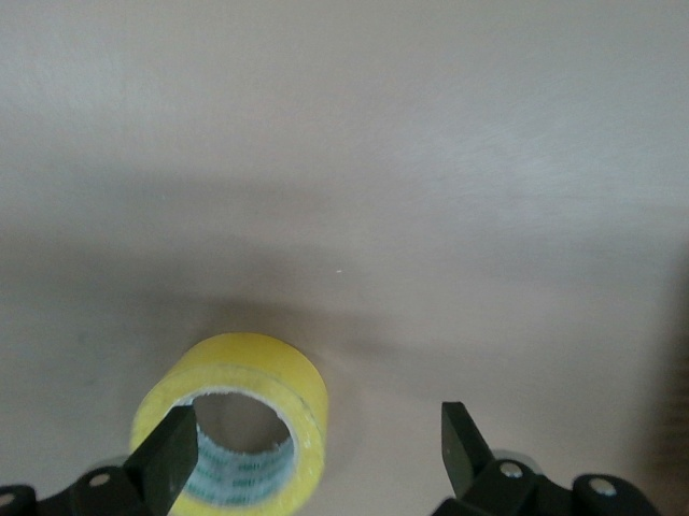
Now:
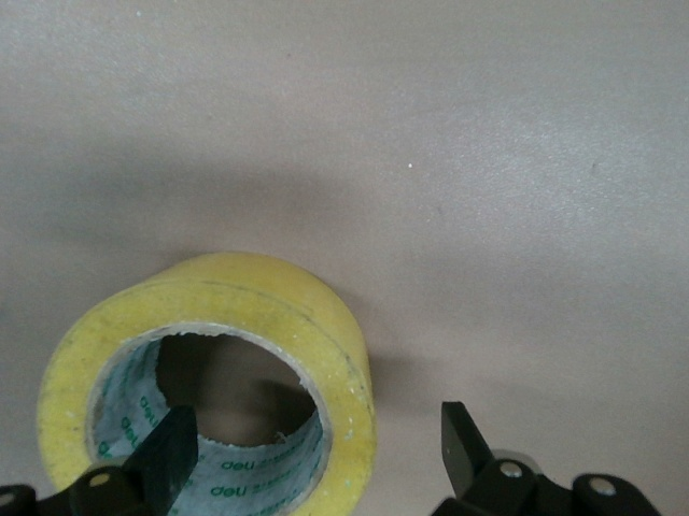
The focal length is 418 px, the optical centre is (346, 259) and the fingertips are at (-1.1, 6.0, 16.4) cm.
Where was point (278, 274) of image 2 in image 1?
[260, 351]
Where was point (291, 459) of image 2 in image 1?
[281, 460]
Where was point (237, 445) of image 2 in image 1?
[248, 453]
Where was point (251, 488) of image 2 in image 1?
[257, 480]
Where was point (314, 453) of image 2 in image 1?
[293, 455]
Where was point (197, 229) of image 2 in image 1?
[210, 320]
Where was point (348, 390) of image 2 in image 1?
[304, 418]
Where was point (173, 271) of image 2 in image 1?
[199, 356]
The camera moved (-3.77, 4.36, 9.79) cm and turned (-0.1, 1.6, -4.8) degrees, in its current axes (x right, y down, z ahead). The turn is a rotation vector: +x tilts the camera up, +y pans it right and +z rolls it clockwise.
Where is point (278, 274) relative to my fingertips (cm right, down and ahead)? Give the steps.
Match in image 1: (260, 351)
Lens distortion: small
With the camera's turn undone = (260, 351) rotated by (0.1, -1.6, 4.8) degrees = (240, 343)
Disparity in y = 343 − 274 = 69 px
Pixels from centre = 343 − 259 = 84 px
Depth = (focal length × move down − pixels from centre × move ahead) ÷ disparity = (418 × 4.36 − 84 × 9.79) ÷ 69 = (1822.48 − 822.36) ÷ 69 = 1000.12 ÷ 69 = 14.5 cm
Right of the camera = (x − centre x) × depth ÷ focal length = (278 − 346) × 14.5 ÷ 418 = -2.4 cm
Down from the camera = (y − centre y) × depth ÷ focal length = (274 − 259) × 14.5 ÷ 418 = 0.5 cm
From the fingertips = (right, down, depth) − fingertips = (-2.4, 0.5, 14.5) − (-1.1, 6.0, 16.4) = (-1.3, -5.5, -1.9) cm
If I closed now, would that point be between the fingertips? no
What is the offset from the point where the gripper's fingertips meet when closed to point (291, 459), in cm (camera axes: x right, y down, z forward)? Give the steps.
Match in image 1: (281, 460)
Lens distortion: small
With the camera's turn undone = (281, 460) rotated by (0.1, -1.6, 4.8) degrees = (252, 454)
Disparity in x = 252 − 291 = -39 px
Pixels from centre = 252 − 346 = -94 px
Depth = (focal length × move right − pixels from centre × move ahead) ÷ disparity = (418 × (-3.77) − (-94) × 9.79) ÷ (-39) = (-1575.86 − (-920.26)) ÷ (-39) = -655.6 ÷ (-39) = 16.8 cm
Right of the camera = (x − centre x) × depth ÷ focal length = (291 − 346) × 16.8 ÷ 418 = -2.2 cm
Down from the camera = (y − centre y) × depth ÷ focal length = (459 − 259) × 16.8 ÷ 418 = 8.0 cm
From the fingertips = (right, down, depth) − fingertips = (-2.2, 8.0, 16.8) − (-1.1, 6.0, 16.4) = (-1.1, 2.0, 0.4) cm
If I closed now, would that point be between the fingertips? no
